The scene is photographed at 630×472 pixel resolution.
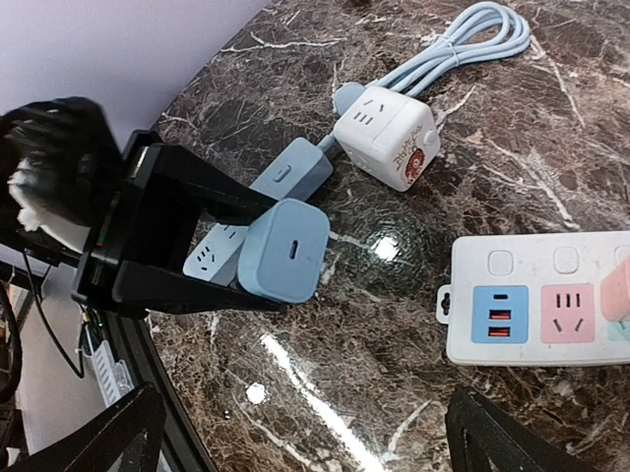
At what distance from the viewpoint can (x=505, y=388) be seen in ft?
0.564

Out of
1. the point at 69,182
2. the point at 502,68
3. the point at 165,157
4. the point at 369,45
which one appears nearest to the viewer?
the point at 69,182

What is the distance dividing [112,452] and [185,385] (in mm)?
261

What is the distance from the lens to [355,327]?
0.785ft

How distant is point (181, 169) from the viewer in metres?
0.158

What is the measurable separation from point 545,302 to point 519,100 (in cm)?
18.1

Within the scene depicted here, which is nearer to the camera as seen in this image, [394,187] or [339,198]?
[394,187]

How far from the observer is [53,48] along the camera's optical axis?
40.8 cm

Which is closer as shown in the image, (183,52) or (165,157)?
(165,157)

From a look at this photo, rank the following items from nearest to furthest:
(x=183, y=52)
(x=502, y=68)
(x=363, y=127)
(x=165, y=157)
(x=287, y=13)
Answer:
(x=165, y=157), (x=363, y=127), (x=502, y=68), (x=287, y=13), (x=183, y=52)

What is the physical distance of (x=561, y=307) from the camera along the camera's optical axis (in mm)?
149

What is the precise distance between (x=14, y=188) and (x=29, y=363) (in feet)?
2.451

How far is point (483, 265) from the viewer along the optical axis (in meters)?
0.182

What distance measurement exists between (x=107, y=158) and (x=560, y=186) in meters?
0.279

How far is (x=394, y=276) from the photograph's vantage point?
0.786 feet

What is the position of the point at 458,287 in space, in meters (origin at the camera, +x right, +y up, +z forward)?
(0.091, -0.030, 0.185)

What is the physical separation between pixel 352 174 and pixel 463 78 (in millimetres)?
145

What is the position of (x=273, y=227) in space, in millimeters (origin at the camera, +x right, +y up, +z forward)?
(-13, 4, 138)

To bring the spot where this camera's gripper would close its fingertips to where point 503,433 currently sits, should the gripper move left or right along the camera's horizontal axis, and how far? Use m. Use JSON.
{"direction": "right", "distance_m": 0.047}

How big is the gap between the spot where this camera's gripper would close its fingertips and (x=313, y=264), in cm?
6.3

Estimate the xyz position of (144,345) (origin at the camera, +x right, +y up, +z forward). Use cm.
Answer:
(-18.6, -12.5, 34.5)

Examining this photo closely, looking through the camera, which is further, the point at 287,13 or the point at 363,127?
the point at 287,13

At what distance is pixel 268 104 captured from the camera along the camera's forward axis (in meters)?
0.398

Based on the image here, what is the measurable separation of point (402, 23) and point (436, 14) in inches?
1.76

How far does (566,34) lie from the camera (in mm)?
227

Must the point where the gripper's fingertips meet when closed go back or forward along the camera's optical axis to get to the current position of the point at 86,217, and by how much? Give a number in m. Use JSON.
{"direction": "forward", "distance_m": 0.019}

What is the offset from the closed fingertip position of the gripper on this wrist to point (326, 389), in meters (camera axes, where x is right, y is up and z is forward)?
(0.015, -0.060, 0.137)
